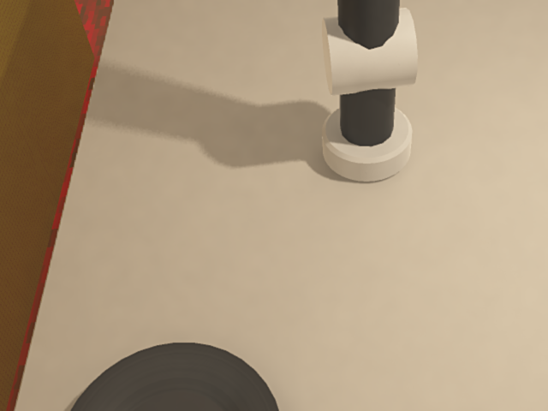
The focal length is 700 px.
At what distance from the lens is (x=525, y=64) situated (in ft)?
2.706

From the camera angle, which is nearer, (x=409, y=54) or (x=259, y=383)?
(x=259, y=383)

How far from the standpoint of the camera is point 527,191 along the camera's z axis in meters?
0.700

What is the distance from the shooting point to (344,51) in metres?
0.620

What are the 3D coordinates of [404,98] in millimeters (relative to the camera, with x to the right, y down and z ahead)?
(151, -123, 805)

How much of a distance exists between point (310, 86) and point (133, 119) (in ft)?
0.699

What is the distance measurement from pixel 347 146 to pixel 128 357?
0.298 m

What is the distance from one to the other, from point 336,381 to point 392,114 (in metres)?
0.272

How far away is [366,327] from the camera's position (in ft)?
2.025

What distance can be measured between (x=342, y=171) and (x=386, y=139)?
0.057 meters

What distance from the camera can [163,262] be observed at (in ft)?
2.244

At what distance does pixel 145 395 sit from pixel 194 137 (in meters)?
0.314

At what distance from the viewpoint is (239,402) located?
572 millimetres

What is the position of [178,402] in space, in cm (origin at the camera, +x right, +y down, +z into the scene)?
(-8.0, 16.4, 58.3)

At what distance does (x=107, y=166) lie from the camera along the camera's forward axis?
0.776 metres

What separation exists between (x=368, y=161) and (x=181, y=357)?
26.7cm

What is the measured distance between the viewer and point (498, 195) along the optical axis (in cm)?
70.0

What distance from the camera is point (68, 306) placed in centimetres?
66.0

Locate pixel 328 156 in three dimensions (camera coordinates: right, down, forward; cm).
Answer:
(5.7, -5.2, 73.0)
